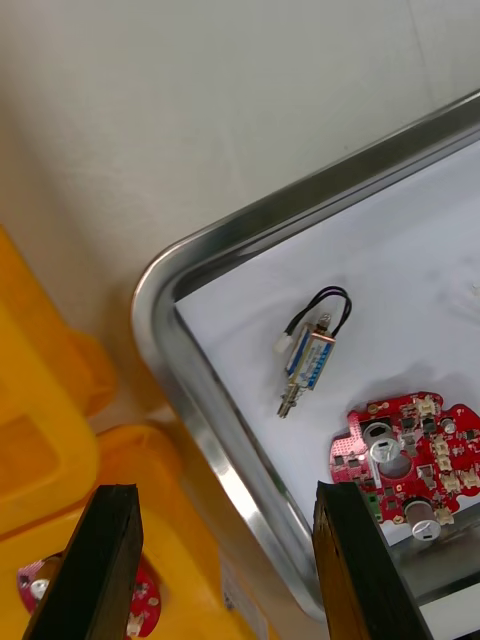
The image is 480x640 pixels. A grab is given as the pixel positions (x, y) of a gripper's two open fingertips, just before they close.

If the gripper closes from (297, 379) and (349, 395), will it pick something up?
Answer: No

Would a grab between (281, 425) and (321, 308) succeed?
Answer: Yes

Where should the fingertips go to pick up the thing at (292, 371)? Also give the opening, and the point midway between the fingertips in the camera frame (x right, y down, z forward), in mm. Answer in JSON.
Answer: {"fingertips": [[268, 351], [327, 382]], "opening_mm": 38, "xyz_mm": [36, 30, 208]}

